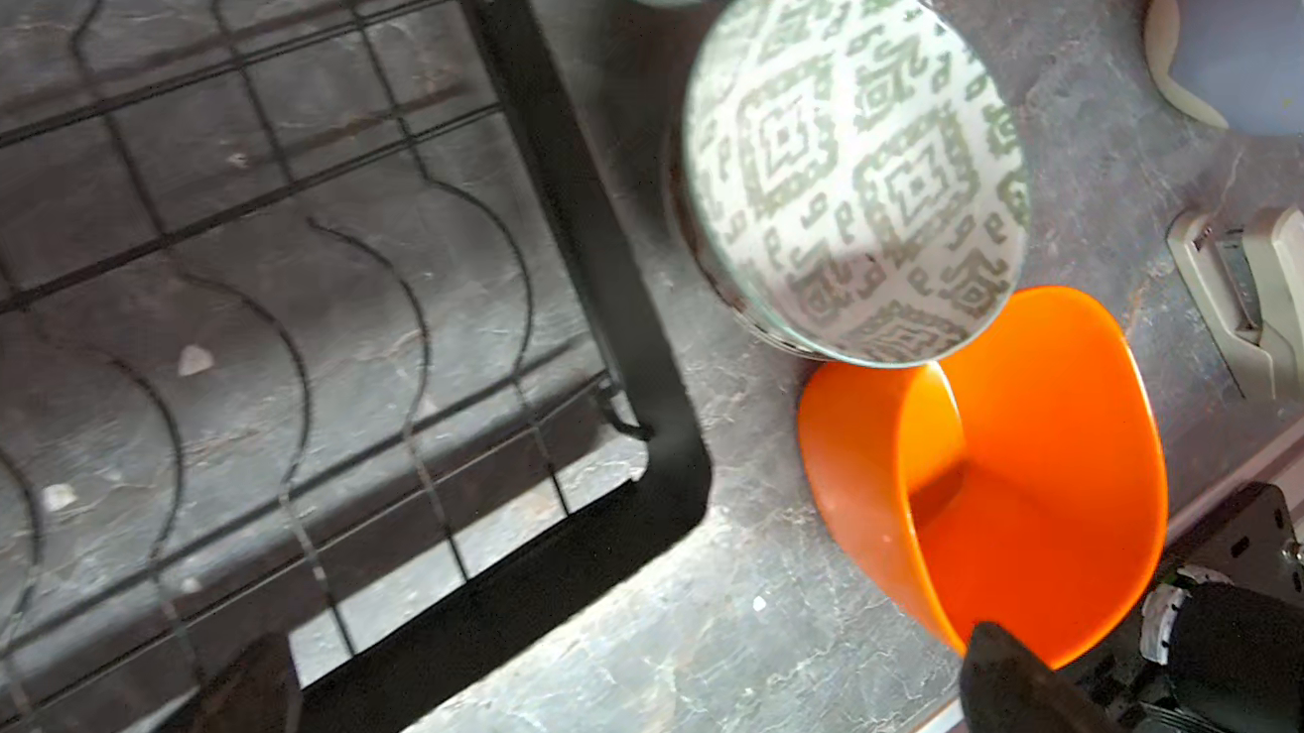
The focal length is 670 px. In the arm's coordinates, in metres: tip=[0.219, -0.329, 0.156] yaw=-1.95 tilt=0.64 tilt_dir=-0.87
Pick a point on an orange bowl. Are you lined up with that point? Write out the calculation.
Orange bowl: pixel (984, 467)
Spot straight below the gripper: (481, 482)
Offset right in the image: about 0.216 m
Offset up in the image: about -0.008 m (measured parallel to the ground, though from here the point appears above the landing spot)
Image right, in the arm's axes = (cos(yaw), sin(yaw)) = (cos(-1.95), sin(-1.95)) = (-0.370, -0.929)
Image up, in the arm's axes = (-sin(yaw), cos(yaw)) = (0.929, -0.370)
Move = offset right * image right + offset up * image up = 0.216 * (-0.370, -0.929) + (-0.008) * (0.929, -0.370) = (-0.087, -0.198) m
Target = tip + move = (0.219, -0.329) + (-0.087, -0.198) = (0.132, -0.527) m
Distance to move = sqrt((-0.087)^2 + (-0.198)^2) = 0.216 m
Lined up (within 0.02 m)? 0.216 >= 0.02, so no
